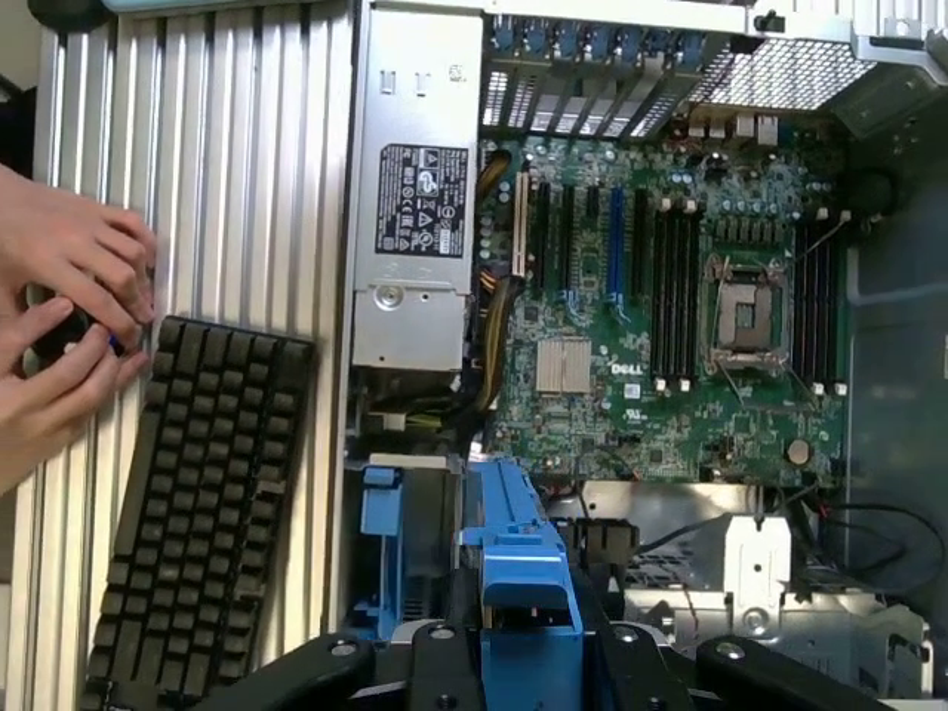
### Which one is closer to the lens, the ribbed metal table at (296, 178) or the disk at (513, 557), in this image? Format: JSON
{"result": "disk"}

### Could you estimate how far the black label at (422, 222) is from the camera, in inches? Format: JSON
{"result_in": 13.3}

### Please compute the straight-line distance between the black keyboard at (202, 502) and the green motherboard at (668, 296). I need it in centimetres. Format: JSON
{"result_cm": 41.7}

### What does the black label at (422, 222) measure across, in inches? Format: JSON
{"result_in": 2.0}

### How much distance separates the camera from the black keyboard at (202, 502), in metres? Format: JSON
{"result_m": 0.458}

